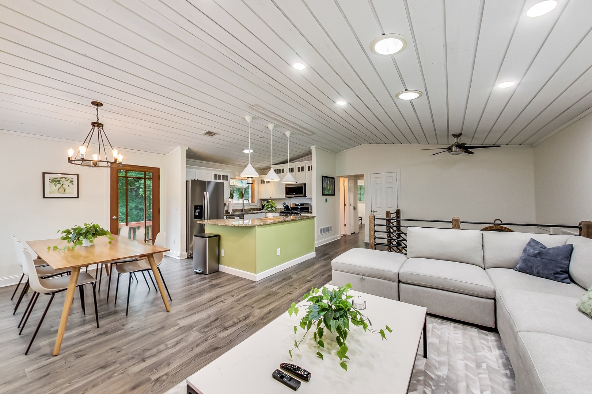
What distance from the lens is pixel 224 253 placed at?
4137 mm

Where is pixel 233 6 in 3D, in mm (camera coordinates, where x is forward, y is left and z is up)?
(1642, 452, 1386)

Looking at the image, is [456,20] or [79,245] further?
[79,245]

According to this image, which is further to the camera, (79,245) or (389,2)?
(79,245)

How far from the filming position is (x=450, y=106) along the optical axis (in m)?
3.08

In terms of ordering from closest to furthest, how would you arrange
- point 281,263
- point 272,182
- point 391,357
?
point 391,357
point 281,263
point 272,182

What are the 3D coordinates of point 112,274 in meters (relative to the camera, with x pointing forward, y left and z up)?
(3.99, 3.24, -1.37)

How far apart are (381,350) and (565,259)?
2236mm

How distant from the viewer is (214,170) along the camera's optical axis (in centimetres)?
649

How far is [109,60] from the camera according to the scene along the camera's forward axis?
7.35 feet

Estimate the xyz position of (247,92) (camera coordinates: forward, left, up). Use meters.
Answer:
(3.04, 0.65, 1.41)

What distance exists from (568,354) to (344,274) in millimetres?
1953

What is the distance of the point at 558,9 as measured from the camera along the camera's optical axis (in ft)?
4.55

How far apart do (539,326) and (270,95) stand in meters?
3.40

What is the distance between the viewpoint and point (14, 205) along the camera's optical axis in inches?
140

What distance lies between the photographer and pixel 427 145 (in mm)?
5605

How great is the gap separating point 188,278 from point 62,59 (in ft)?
10.3

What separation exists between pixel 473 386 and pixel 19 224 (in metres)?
6.05

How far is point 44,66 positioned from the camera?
224 cm

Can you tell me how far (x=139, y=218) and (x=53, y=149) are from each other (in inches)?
73.1

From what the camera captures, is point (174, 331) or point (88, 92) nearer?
point (174, 331)

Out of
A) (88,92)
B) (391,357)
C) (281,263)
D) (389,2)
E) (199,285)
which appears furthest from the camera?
(281,263)

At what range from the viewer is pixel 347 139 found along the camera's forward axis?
224 inches
